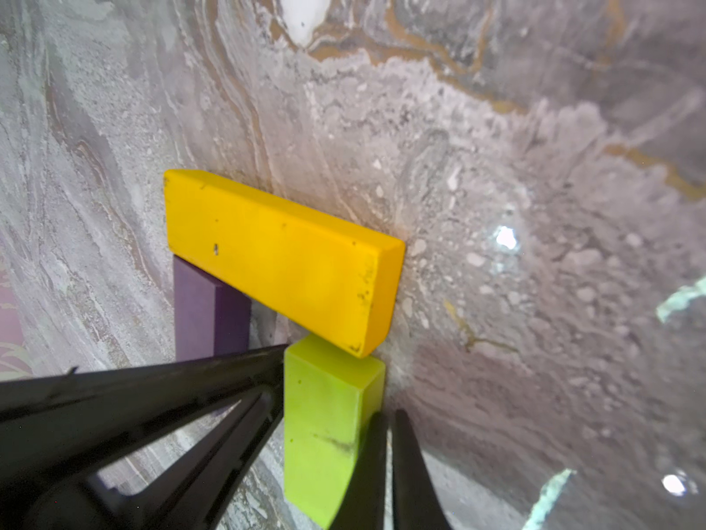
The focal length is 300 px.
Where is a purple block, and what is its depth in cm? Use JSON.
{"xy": [211, 306], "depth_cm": 10.8}
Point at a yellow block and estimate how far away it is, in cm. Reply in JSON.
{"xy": [320, 267], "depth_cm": 7.9}
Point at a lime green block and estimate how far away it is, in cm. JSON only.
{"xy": [334, 383], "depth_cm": 8.6}
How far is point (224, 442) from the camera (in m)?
0.097
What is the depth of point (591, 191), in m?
0.060
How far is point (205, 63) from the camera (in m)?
0.106
